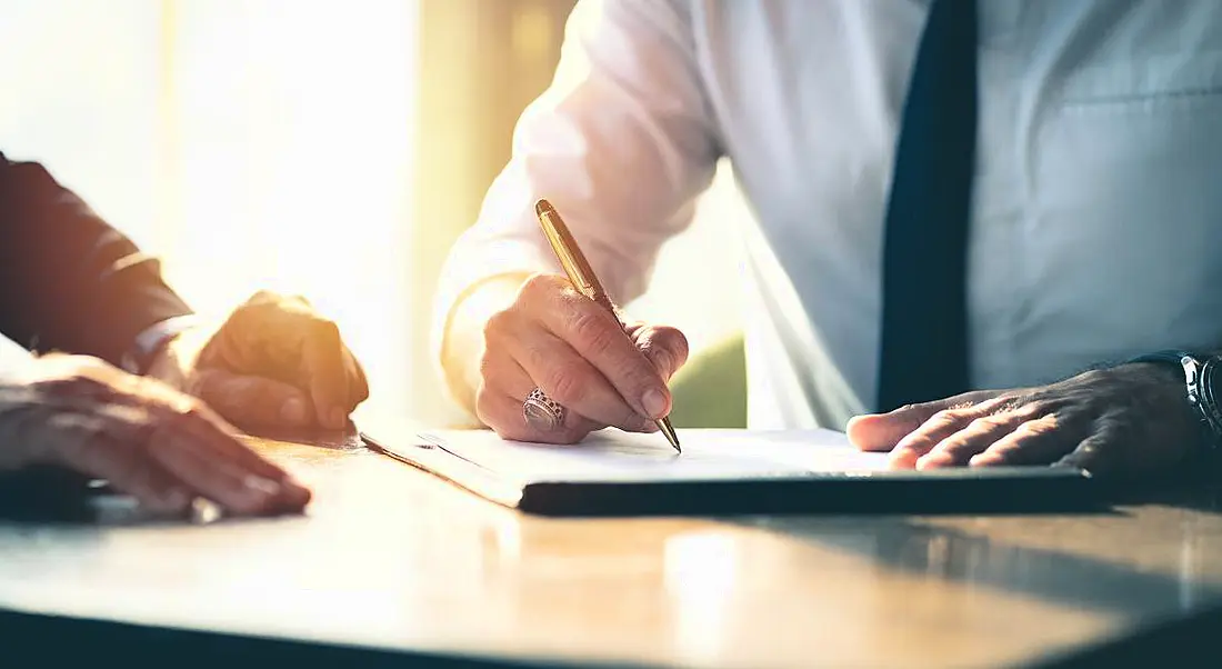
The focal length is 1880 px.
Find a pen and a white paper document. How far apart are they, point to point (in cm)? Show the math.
Pen: at (584, 280), depth ≈ 96.6 cm
White paper document: at (662, 458), depth ≈ 84.5 cm
Difference across the image ≈ 9.1 cm
Depth difference = 96.6 − 84.5 = 12.1 cm
Straight-line distance = √(difference across the image² + depth difference²) = √(9.1² + 12.1²) = 15.1 cm
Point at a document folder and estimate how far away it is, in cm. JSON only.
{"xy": [722, 477], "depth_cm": 73.7}
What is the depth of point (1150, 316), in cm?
115.9
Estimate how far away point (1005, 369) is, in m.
1.204
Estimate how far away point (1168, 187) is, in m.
1.149
